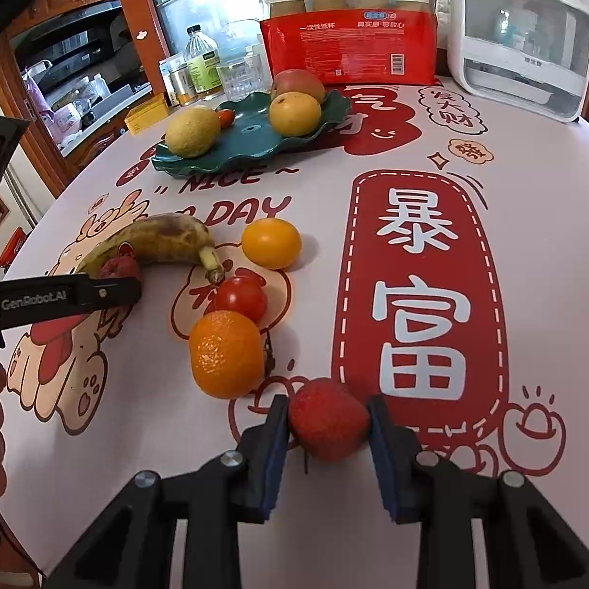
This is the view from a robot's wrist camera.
Of the statements the bright red fruit at [328, 421] is nearer or the banana at [168, 237] is nearer, regarding closeness to the lens, which one is an error?
A) the banana is nearer B) the bright red fruit is nearer
A
Does the round yellow fruit at [293, 112] fail to be nearer the lens than the bright red fruit at [328, 421]?
A) no B) yes
B
Which side of the round yellow fruit at [293, 112] is the banana at [168, 237] on, left or right?
A) right B) left
B
If someone at the camera is told to take the rightmost of the two, which do they pick, the banana at [168, 237] or the bright red fruit at [328, 421]?
A) the bright red fruit B) the banana
A
